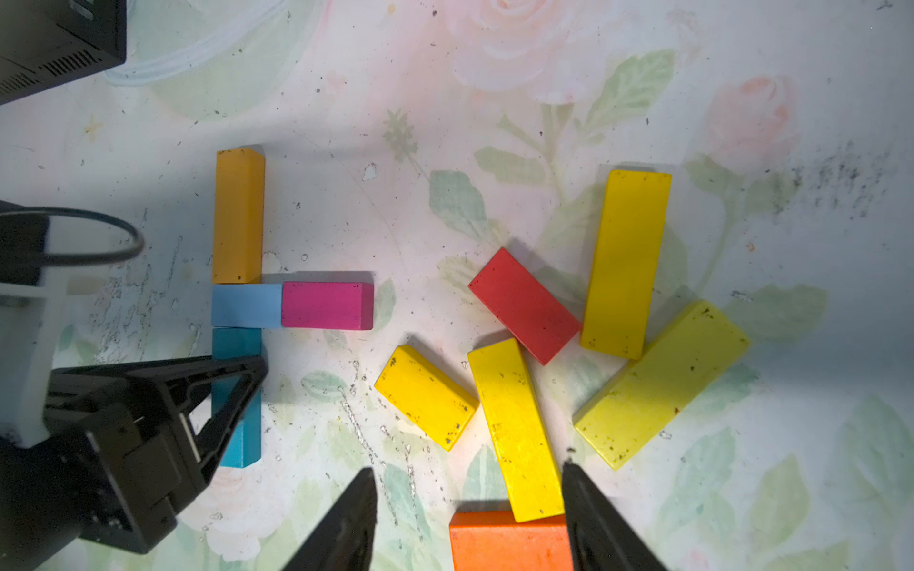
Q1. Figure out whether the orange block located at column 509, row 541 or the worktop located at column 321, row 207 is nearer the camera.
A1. orange block

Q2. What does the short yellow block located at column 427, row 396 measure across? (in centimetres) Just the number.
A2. 3.3

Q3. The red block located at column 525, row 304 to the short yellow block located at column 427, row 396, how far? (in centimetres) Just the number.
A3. 7.7

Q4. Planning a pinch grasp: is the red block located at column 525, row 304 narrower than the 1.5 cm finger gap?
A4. no

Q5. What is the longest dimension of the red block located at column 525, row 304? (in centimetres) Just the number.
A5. 5.9

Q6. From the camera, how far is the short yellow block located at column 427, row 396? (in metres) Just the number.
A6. 0.190

